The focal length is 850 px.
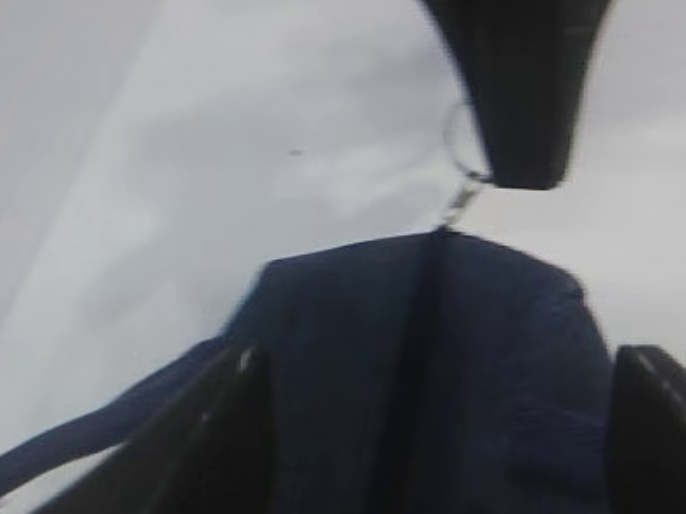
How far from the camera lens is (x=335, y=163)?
427 mm

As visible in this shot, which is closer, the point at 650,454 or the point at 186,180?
the point at 650,454

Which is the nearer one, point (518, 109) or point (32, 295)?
point (518, 109)

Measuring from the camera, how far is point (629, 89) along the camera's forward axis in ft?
1.252

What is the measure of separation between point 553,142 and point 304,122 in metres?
0.246

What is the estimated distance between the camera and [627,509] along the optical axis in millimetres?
110

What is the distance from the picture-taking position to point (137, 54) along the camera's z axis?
20.95 inches

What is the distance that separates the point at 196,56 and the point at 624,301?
30.0 centimetres

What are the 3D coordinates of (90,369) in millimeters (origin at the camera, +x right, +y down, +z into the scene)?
(-118, 52, 423)

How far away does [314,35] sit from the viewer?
1.578ft

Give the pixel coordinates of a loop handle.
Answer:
(28,480)

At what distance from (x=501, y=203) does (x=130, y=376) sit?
0.617 ft

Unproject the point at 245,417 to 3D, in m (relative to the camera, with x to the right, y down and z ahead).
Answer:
(-0.011, 0.019, 0.104)

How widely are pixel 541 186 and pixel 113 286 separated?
27.5 cm

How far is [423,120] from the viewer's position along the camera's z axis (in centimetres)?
41.8

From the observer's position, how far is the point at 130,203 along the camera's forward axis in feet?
1.541

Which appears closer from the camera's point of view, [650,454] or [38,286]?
[650,454]

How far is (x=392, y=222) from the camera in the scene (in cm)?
39.6
